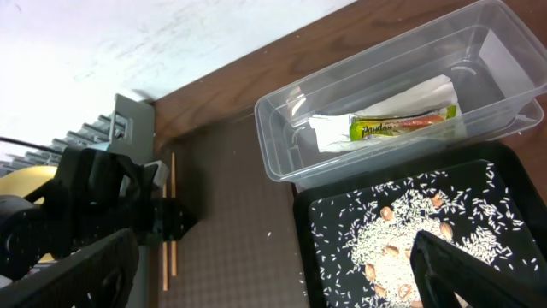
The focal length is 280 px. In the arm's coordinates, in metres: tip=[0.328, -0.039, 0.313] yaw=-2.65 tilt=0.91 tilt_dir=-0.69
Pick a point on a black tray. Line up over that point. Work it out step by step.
Black tray: at (492, 152)
Going straight down, the gripper lands at: (377, 264)
Error right in the picture ≈ 0.152 m
Error up in the picture ≈ 0.126 m
Picture right, in the arm's axes = (cos(yaw), sin(yaw)) = (cos(-2.65), sin(-2.65)) = (-0.882, -0.472)
Picture up, in the arm's axes = (-sin(yaw), cos(yaw)) = (0.472, -0.882)
Move = error right · picture right + error up · picture up = 0.152 · (-0.882, -0.472) + 0.126 · (0.472, -0.882) = (-0.075, -0.183) m
Goal = tip + move = (0.328, -0.039) + (-0.075, -0.183) = (0.253, -0.222) m
Distance to move = √((-0.075)² + (-0.183)²) = 0.198 m
Lined up before moving (within 0.02 m)? 0.198 ≥ 0.02, so no
